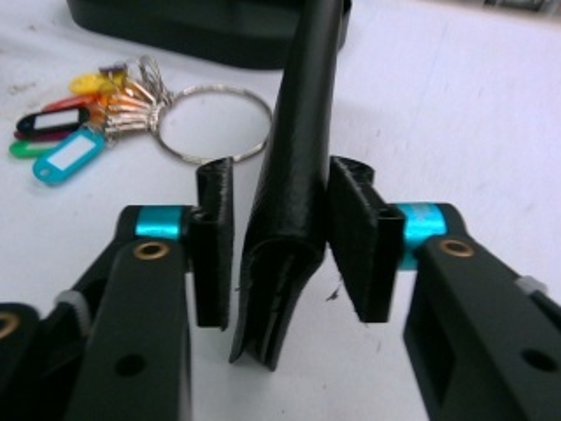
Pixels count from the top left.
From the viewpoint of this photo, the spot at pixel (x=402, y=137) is 0.27 metres away.
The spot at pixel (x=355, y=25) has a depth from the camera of 0.38 metres.
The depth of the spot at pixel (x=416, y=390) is 0.16 metres.
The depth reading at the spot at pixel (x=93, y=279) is 0.07 metres.
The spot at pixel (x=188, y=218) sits 0.09 metres from the camera.
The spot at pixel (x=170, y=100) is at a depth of 0.27 metres.
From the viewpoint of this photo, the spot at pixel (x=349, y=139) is 0.26 metres away.
